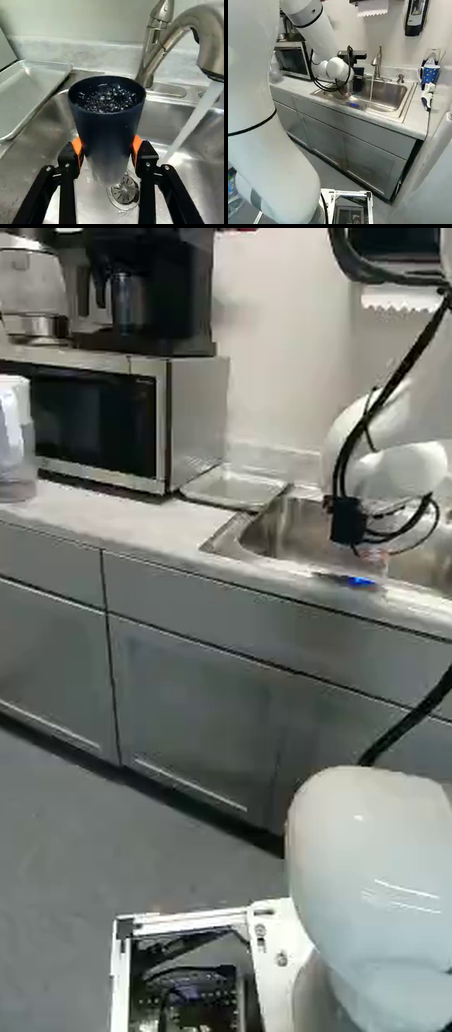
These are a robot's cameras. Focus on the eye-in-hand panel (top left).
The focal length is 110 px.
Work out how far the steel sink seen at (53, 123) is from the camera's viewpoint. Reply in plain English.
The range from the camera to the steel sink seen at (53, 123) is 13.2 in.
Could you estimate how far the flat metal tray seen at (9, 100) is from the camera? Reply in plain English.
The photo places the flat metal tray seen at (9, 100) at a depth of 12.1 in.
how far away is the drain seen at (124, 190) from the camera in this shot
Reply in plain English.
The camera's distance to the drain seen at (124, 190) comes out to 13.7 in.
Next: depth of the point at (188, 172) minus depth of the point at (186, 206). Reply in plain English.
Measured from the camera, the point at (188, 172) sits behind the point at (186, 206) by 11.6 in.
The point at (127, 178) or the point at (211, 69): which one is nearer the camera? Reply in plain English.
Comparing the point at (127, 178) with the point at (211, 69), the nearer to the camera is the point at (211, 69).
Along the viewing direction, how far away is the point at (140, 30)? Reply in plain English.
The camera sees the point at (140, 30) at a depth of 13.6 in.
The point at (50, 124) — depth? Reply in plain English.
The point at (50, 124) is at a depth of 12.8 in.
